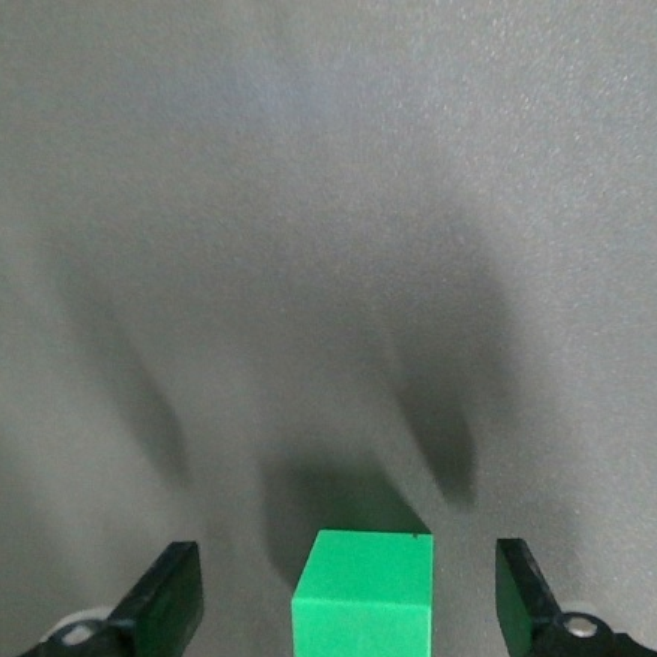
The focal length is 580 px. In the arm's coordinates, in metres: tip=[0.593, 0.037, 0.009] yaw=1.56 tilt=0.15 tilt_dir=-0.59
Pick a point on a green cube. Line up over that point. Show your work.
Green cube: at (364, 623)
Going straight down, the gripper lands at: (349, 584)
Error right in the picture ~ 0.007 m
Error up in the picture ~ 0.003 m
Picture right, in the arm's axes = (cos(yaw), sin(yaw)) = (cos(1.56), sin(1.56)) = (0.011, 1.000)
Picture up, in the arm's axes = (-sin(yaw), cos(yaw)) = (-1.000, 0.011)
Move = error right * picture right + error up * picture up = 0.007 * (0.011, 1.000) + 0.003 * (-1.000, 0.011) = (-0.003, 0.007) m
New position = tip + move = (0.593, 0.037) + (-0.003, 0.007) = (0.590, 0.044) m
Length of the move = sqrt((-0.003)**2 + 0.007**2) = 0.008 m
Lined up to begin with (within 0.02 m)? 0.008 < 0.02, so yes
